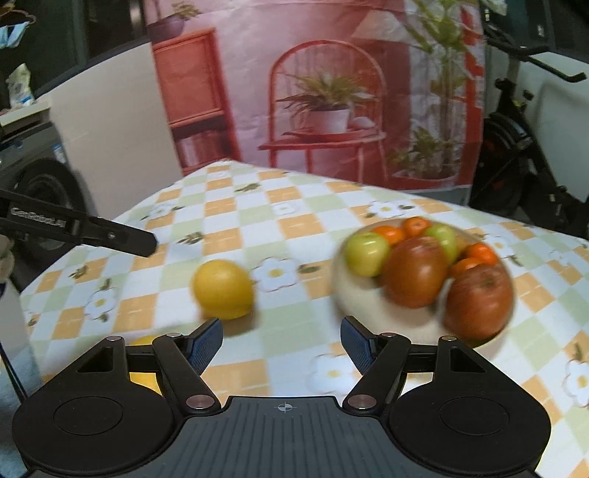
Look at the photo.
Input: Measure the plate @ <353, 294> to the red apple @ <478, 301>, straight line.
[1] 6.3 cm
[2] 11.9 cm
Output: [2] 11.9 cm
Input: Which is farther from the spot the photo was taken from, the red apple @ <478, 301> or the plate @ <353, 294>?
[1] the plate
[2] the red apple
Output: [1] the plate
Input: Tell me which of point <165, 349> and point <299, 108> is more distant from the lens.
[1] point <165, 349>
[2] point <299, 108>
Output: [2] point <299, 108>
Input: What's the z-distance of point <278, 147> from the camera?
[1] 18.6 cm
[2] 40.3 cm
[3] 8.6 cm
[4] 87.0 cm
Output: [4] 87.0 cm
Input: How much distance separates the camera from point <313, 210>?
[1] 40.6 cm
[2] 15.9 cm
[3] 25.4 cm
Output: [1] 40.6 cm
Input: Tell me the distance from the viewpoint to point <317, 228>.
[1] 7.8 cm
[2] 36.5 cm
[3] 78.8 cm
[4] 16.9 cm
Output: [2] 36.5 cm
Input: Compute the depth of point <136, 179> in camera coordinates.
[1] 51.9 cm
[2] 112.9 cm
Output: [2] 112.9 cm
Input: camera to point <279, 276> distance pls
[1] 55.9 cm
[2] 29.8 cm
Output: [2] 29.8 cm
